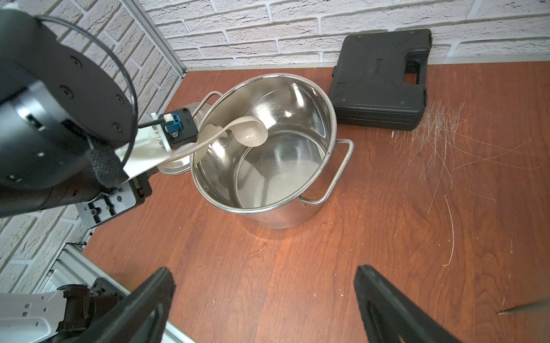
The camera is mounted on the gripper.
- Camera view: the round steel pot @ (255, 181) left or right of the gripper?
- Left
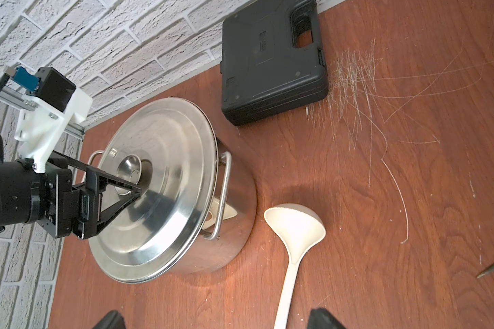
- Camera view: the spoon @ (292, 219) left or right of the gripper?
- Right
